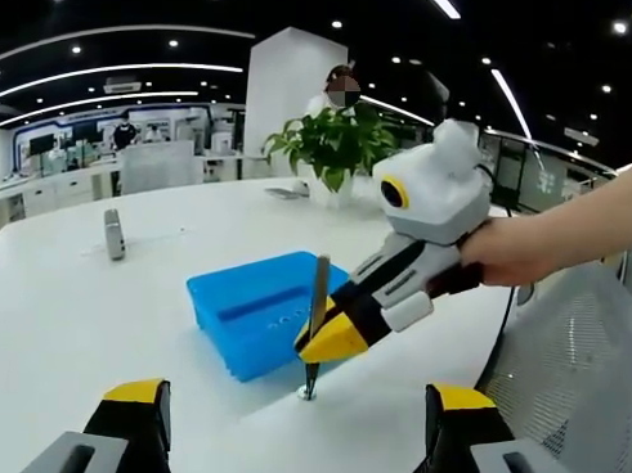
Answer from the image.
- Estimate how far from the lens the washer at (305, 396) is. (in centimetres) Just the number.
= 20.2
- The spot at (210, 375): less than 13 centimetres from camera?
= no
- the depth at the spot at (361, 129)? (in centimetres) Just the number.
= 71.3
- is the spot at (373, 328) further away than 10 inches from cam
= no
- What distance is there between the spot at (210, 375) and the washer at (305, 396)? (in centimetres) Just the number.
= 8.9
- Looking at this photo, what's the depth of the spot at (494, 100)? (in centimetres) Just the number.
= 349.6
